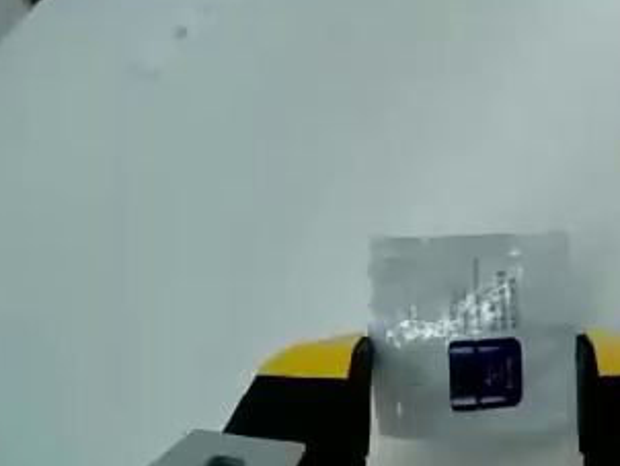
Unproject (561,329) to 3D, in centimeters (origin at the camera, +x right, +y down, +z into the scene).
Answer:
(7.4, 3.3, 11.6)

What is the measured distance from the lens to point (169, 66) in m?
0.32

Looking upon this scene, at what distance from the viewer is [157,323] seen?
21.5 cm

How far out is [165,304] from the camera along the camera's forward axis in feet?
0.71

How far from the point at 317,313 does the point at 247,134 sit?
117 mm

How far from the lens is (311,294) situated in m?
0.19

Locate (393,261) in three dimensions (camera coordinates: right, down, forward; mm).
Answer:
(26, 9, 139)

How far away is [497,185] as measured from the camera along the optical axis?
0.597 feet

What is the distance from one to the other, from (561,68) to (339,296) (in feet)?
0.56

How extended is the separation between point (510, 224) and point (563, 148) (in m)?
0.05

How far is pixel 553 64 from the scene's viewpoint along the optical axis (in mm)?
200

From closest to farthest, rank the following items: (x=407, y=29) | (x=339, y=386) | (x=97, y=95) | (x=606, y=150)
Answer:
1. (x=339, y=386)
2. (x=606, y=150)
3. (x=407, y=29)
4. (x=97, y=95)

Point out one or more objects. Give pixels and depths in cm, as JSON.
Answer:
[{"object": "white round table", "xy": [233, 118], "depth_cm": 26.2}, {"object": "dark blue square label", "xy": [465, 352], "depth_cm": 12.4}]

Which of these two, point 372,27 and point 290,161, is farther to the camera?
point 372,27

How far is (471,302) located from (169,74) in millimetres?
283

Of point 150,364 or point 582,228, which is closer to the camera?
point 582,228

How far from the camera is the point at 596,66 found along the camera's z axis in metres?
0.19

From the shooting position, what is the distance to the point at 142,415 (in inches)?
7.71
